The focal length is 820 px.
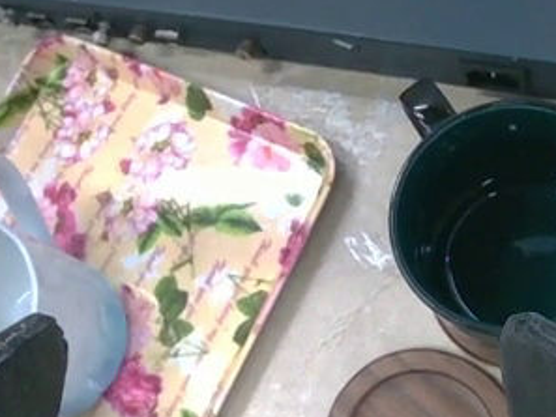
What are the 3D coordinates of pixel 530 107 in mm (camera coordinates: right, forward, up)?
(93, 299, 37)

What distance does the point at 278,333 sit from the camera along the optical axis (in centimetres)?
40.0

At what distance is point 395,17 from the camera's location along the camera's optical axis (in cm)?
38.3

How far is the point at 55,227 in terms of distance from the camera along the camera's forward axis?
458mm

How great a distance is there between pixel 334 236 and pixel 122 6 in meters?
0.168

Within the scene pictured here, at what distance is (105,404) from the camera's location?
0.414 metres

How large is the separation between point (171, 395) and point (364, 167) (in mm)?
150

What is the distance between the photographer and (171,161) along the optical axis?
1.467ft

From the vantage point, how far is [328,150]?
1.326 feet

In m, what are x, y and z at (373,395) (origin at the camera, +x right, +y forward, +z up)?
(0.044, 0.370, -0.086)

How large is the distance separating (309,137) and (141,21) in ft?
0.390

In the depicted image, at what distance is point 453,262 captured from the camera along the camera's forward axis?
0.369 meters

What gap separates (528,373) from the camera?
133 mm

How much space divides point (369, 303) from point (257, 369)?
64mm

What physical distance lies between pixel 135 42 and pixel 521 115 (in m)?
0.241

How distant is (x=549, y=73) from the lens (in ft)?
1.195

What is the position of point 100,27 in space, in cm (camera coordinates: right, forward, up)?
(-10.1, 46.9, 10.3)
